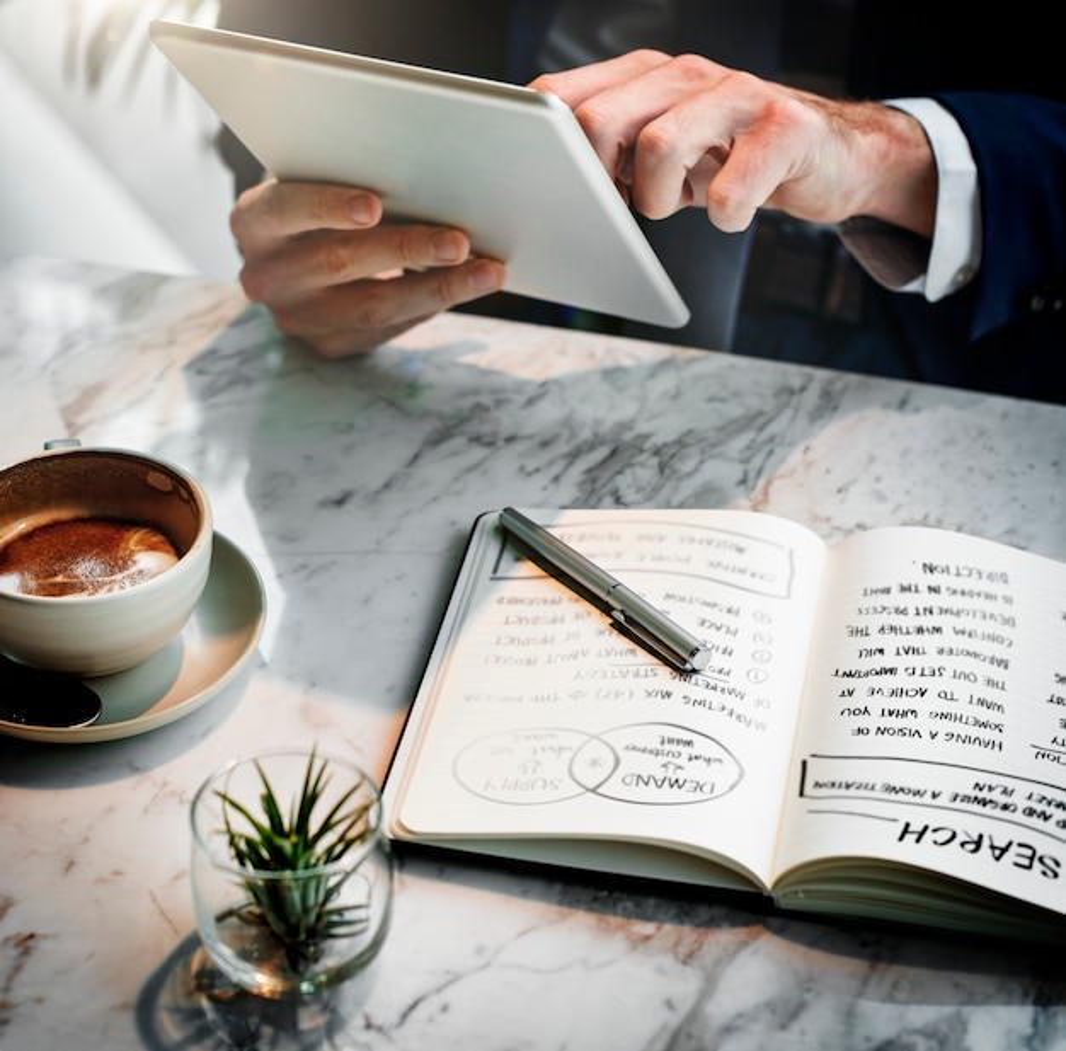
Where along the depth axis is the pen clip at x=649, y=641, counting from the camera, in centimetres?
=> Along the camera's viewing axis, the pen clip at x=649, y=641 is 81.0 centimetres out.
Measure the width of the plant in glass at x=290, y=871 from the image. Report lengths in centimetres.
=> The true width of the plant in glass at x=290, y=871 is 8.6 centimetres.
Which object lies further away from the lens, the white tablet at x=438, y=159 or the plant in glass at x=290, y=871?
=> Comparing the white tablet at x=438, y=159 with the plant in glass at x=290, y=871, the object at greater depth is the white tablet.
